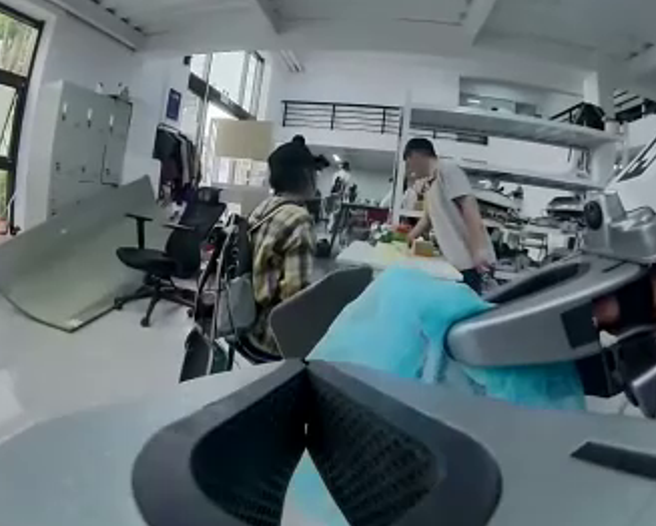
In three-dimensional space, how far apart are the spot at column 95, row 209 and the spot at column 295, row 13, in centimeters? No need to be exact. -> 283
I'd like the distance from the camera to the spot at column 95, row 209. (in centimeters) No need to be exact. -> 243
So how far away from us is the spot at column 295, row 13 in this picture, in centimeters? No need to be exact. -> 240
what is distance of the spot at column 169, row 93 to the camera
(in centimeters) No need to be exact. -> 373
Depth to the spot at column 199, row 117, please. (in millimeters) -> 4613
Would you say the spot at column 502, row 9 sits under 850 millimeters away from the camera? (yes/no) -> No.
